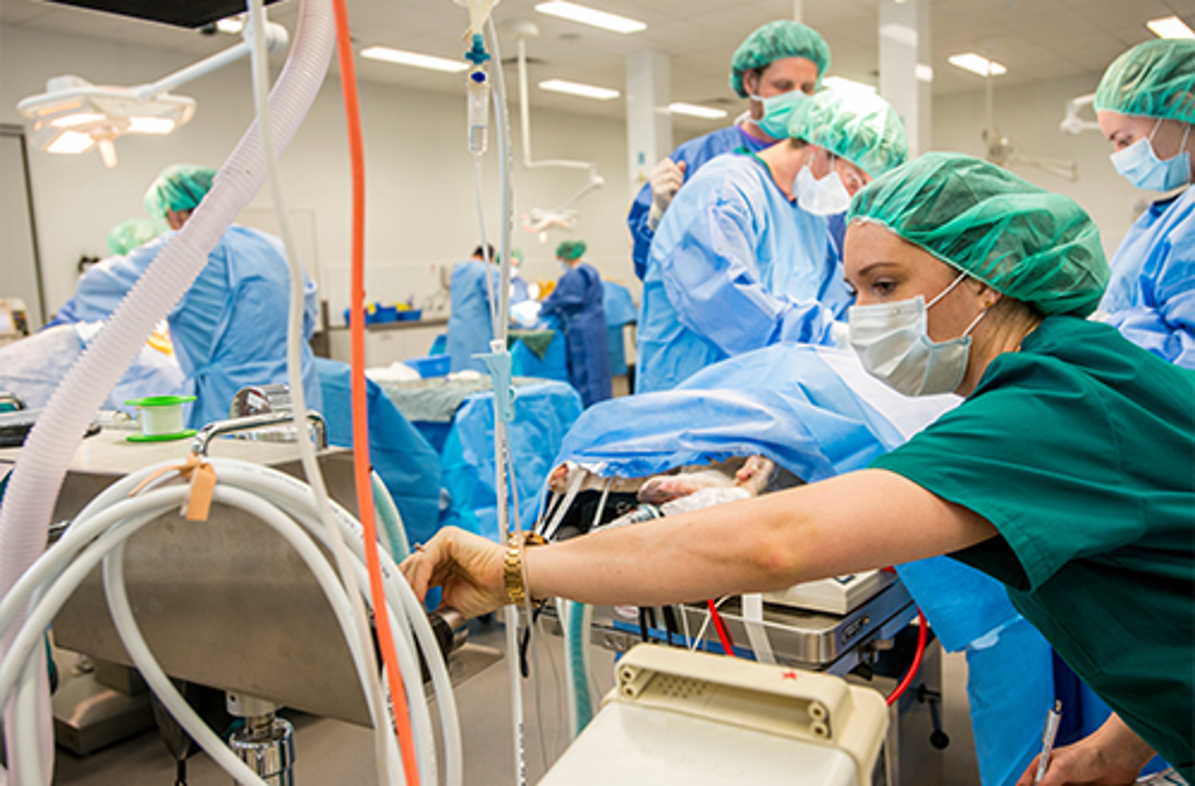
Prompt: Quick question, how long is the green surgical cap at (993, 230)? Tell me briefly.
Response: It comes to about 262 mm.

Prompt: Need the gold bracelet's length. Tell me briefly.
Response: I make the gold bracelet about 63 mm.

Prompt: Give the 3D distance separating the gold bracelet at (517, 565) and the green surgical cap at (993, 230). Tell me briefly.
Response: About 596 mm apart.

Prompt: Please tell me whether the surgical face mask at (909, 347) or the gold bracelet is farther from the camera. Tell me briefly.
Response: Probably the surgical face mask.

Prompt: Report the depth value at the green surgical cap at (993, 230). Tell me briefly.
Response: It's 1193 mm away.

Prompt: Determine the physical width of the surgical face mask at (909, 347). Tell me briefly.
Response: Around 147 mm across.

